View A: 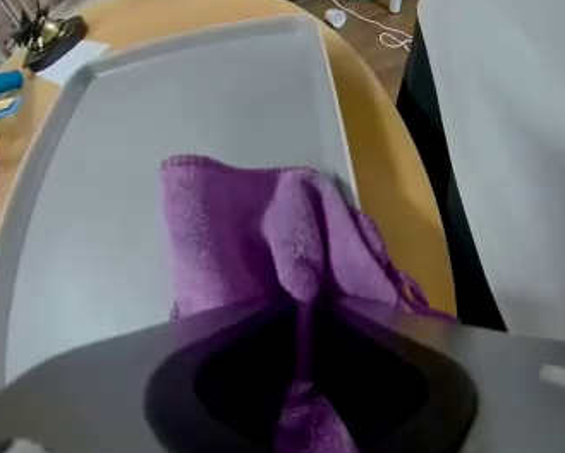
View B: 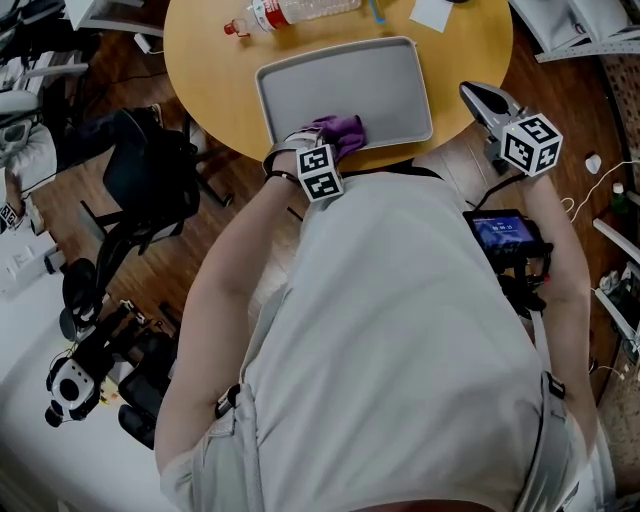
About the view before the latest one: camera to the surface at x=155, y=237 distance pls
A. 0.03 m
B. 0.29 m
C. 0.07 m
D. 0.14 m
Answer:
D.
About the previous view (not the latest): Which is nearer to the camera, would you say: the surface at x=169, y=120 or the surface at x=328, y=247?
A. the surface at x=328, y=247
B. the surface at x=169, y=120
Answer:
A.
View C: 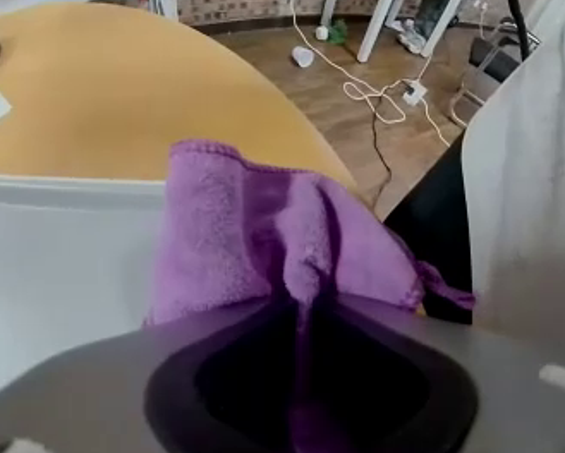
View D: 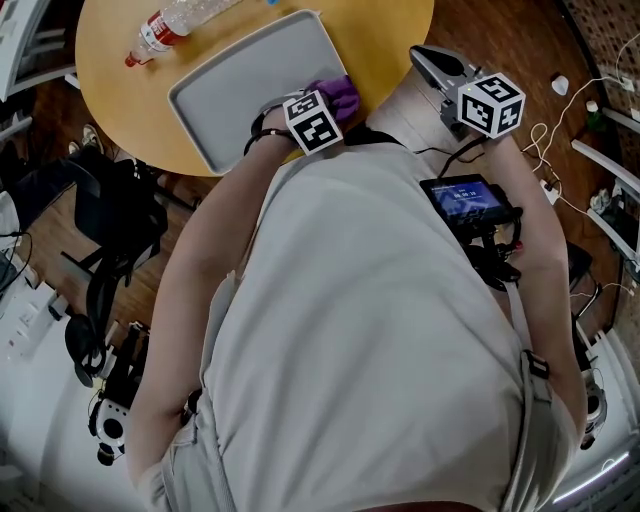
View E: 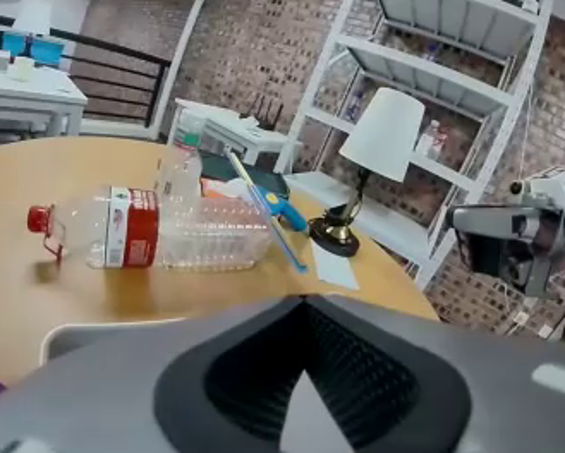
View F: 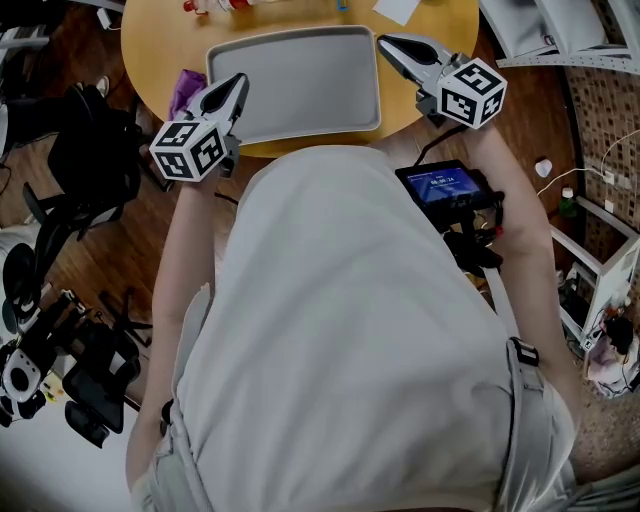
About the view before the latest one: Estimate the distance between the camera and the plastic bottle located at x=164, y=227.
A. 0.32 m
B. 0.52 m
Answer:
A.
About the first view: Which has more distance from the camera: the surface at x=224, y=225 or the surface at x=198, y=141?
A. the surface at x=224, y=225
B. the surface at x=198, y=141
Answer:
B.
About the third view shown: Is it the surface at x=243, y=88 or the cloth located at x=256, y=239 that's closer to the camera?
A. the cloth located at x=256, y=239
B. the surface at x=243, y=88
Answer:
A.
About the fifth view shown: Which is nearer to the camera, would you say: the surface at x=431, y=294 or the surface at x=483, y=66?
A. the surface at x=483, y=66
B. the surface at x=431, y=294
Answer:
A.
